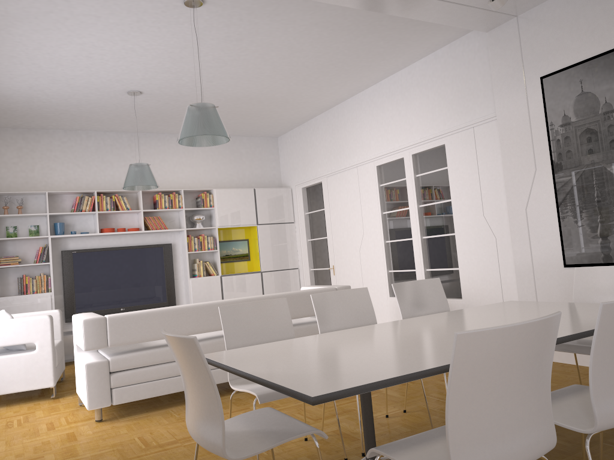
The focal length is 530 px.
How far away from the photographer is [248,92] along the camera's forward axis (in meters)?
7.28

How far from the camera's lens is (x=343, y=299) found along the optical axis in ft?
12.3

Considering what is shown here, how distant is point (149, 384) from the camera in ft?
14.7

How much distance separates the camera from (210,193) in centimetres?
911

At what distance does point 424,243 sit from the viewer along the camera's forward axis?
266 inches

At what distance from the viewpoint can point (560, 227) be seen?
15.9 ft

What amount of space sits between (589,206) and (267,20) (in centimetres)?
341

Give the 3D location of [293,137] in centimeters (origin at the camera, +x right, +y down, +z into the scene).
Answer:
(-24, -147, 957)

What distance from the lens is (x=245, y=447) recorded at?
209cm

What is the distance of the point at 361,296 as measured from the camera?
3.82 m

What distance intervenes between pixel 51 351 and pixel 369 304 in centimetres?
343

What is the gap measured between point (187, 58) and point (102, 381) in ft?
11.5

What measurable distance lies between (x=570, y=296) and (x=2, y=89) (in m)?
6.59

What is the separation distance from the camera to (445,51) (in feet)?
20.4

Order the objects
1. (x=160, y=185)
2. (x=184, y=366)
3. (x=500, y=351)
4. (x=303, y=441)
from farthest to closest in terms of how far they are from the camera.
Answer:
(x=160, y=185) → (x=303, y=441) → (x=184, y=366) → (x=500, y=351)

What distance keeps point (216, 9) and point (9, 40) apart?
205 centimetres

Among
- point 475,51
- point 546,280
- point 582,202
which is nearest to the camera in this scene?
point 582,202

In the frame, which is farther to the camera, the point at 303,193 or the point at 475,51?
the point at 303,193

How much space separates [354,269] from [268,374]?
19.6 ft

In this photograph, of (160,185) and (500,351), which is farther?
(160,185)

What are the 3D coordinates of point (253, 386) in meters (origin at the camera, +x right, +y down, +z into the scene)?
(-0.31, 0.97, 3.07)

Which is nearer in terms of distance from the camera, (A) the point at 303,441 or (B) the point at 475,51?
(A) the point at 303,441

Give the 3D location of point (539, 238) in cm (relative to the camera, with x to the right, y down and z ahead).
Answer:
(221, 19, 506)
